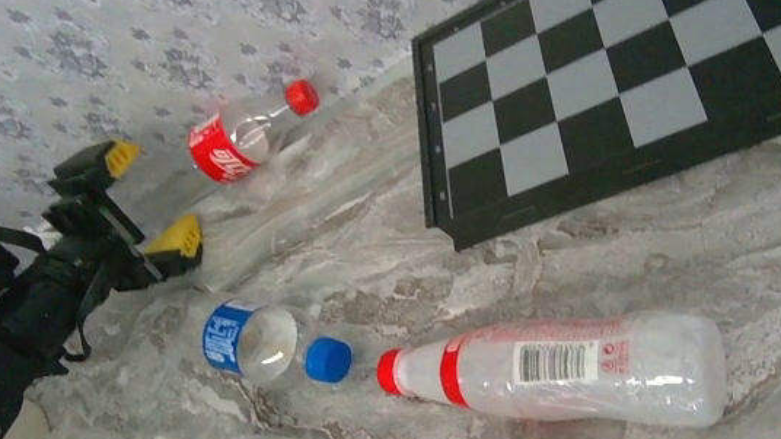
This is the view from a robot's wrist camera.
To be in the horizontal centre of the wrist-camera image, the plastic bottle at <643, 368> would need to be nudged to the left.
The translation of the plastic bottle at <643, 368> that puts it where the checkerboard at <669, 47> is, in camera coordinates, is 0.043 meters right, 0.175 meters up and 0.081 meters forward.
